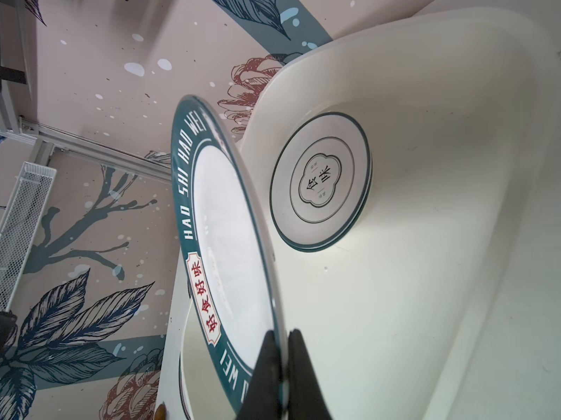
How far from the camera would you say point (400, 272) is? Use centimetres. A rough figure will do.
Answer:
24 centimetres or so.
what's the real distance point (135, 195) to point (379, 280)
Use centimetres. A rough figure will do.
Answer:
73 centimetres
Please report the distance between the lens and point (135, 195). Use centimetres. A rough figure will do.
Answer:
The camera is 73 centimetres from point (135, 195).
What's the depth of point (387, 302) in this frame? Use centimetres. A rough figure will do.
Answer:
24 centimetres from the camera.
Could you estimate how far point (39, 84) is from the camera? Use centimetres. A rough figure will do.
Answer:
I'd estimate 47 centimetres.
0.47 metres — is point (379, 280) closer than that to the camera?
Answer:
yes
